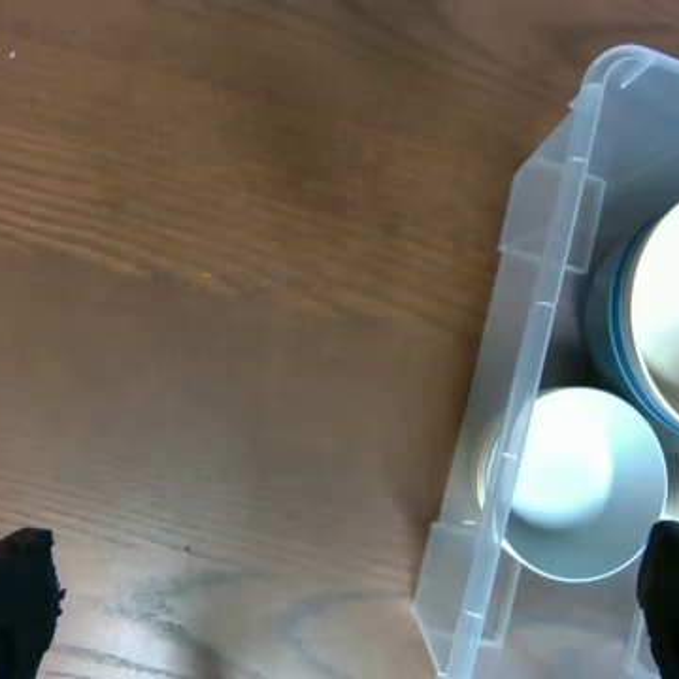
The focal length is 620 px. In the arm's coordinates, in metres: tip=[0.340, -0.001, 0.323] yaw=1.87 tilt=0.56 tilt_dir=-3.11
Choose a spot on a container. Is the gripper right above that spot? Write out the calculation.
Container: pixel (668, 129)
Spot straight below the gripper: (252, 427)
Offset right in the image ≈ 0.255 m
Offset up in the image ≈ 0.196 m
Image right, in the arm's axes = (cos(yaw), sin(yaw)) = (cos(1.87), sin(1.87)) = (-0.295, 0.956)
Image up, in the arm's axes = (-sin(yaw), cos(yaw)) = (-0.956, -0.295)
Move = offset right × image right + offset up × image up = 0.255 × (-0.295, 0.956) + 0.196 × (-0.956, -0.295) = (-0.263, 0.186) m
Target = tip + move = (0.340, -0.001) + (-0.263, 0.186) = (0.077, 0.185) m
Distance to move = √((-0.263)² + 0.186²) = 0.322 m
Lined up (within 0.02 m)? 0.322 ≥ 0.02, so no
